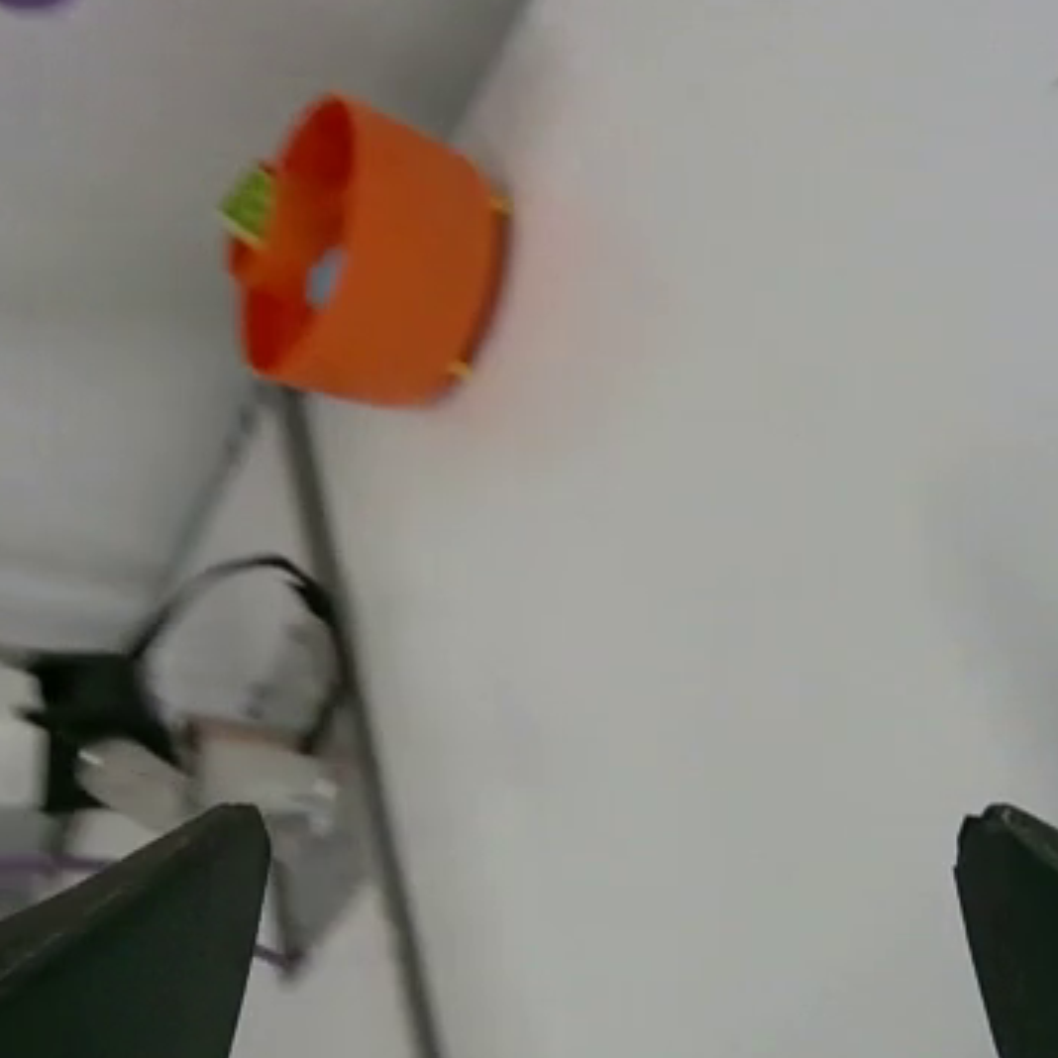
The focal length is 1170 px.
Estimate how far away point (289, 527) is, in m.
0.790
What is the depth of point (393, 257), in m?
0.565
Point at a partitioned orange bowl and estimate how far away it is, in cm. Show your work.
Location: (387, 215)
Opposite edges: (307, 388), (431, 140)
Apparent span = √((431 − 307)² + (388 − 140)²) = 277 px
Physical span ≈ 13.9 cm
Distance = focal length × physical span / apparent span = 1170 × 13.9 / 277 = 58.7 cm
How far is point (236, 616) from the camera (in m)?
0.844
